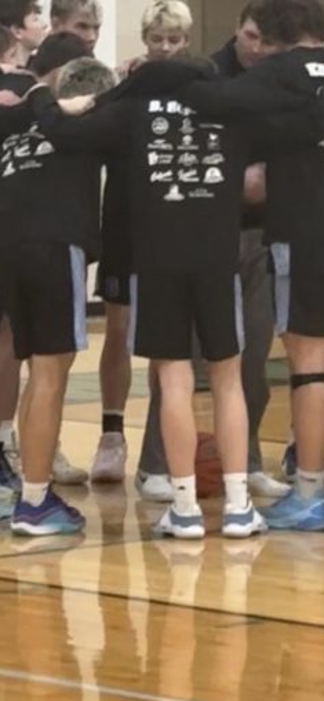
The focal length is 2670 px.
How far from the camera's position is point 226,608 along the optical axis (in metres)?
7.36

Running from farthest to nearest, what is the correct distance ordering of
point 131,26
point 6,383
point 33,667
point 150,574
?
point 131,26 > point 6,383 > point 150,574 > point 33,667

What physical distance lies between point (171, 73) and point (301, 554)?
152 centimetres

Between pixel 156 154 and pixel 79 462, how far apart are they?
221 centimetres

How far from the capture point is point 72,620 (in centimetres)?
721

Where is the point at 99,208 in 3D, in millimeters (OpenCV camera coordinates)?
(-197, -450, 8463)

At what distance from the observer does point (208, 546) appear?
830 cm

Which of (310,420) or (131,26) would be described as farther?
(131,26)

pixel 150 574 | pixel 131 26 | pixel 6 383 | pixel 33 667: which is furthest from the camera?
pixel 131 26

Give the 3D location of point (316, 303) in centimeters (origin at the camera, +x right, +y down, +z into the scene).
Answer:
(48, -15, 836)

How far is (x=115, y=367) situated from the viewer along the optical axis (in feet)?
30.8

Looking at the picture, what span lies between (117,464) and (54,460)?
9.1 inches

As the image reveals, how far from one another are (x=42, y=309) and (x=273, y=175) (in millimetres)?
855

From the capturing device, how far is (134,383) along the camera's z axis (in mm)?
12577

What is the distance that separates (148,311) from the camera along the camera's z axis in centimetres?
819

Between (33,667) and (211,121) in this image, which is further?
(211,121)

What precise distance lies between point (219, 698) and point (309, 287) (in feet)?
7.61

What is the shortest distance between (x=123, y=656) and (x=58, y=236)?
71.4 inches

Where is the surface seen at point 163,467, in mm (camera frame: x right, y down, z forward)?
(5, 406, 9271)

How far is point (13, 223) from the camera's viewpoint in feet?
26.9

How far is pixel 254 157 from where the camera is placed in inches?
328

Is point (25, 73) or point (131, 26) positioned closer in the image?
point (25, 73)

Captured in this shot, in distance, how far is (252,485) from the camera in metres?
9.31
